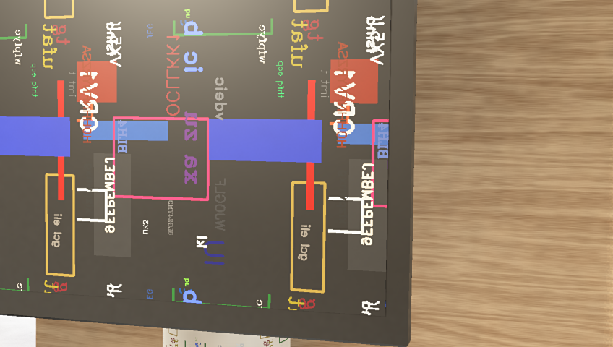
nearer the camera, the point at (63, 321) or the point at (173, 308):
The point at (173, 308).
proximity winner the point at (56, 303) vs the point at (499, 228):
The point at (56, 303).
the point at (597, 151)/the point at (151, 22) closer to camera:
The point at (151, 22).
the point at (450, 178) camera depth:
46.5 cm.
